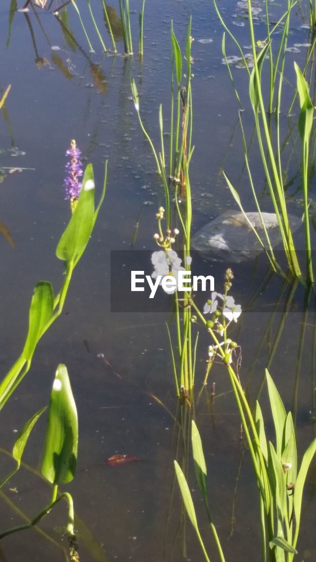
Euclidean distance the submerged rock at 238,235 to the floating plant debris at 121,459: 0.6 m.
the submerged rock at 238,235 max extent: 0.2 m.
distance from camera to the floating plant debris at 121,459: 1.4 m.
